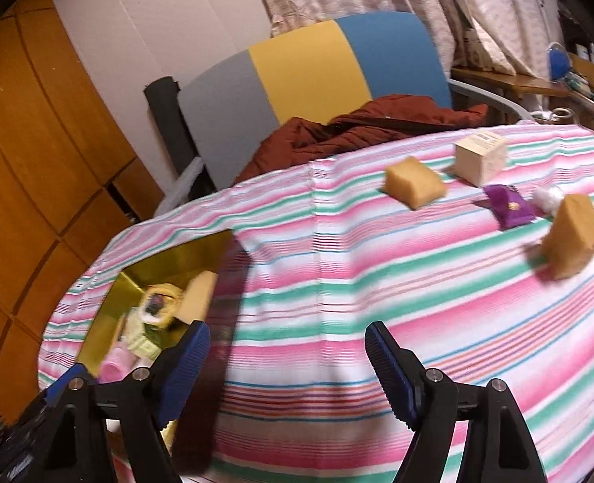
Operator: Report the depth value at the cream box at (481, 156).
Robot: Roughly 0.235 m.
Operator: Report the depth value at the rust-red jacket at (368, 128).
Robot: Roughly 0.516 m.
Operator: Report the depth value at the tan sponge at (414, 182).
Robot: Roughly 0.264 m.
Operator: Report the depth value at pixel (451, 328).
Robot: Roughly 0.161 m.
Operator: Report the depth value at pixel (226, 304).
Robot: Roughly 0.232 m.
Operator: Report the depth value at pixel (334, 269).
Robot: Roughly 0.256 m.
